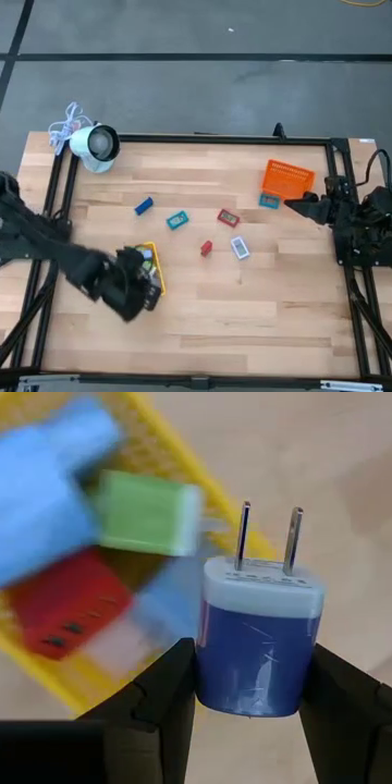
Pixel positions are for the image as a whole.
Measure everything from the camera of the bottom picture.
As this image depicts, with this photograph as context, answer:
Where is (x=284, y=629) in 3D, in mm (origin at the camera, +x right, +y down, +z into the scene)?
(20, 9, 78)

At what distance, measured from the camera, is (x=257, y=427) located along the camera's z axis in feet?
0.755

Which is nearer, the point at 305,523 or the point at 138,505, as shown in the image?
the point at 138,505

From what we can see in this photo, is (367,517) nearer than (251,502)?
No

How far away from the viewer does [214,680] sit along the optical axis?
8.4cm

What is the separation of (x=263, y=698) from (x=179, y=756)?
23mm

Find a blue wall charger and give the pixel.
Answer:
[253, 648]

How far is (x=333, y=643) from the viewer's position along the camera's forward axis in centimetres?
25.6

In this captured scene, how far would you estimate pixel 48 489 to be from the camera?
13.2 cm

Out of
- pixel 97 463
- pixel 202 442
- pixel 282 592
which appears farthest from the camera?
pixel 202 442

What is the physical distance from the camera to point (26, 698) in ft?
0.671

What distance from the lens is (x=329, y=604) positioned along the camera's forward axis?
0.253 metres

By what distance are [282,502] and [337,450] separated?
5.8 centimetres

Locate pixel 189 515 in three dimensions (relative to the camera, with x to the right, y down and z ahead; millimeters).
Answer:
(-3, -30, 148)

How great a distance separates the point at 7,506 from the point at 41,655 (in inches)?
2.52

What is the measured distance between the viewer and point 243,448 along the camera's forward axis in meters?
0.229

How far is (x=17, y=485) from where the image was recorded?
5.09 inches

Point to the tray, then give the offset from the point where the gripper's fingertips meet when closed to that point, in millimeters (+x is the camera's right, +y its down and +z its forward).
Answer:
(60, 678), offset (-78, 22, 58)

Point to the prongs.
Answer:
(293,541)
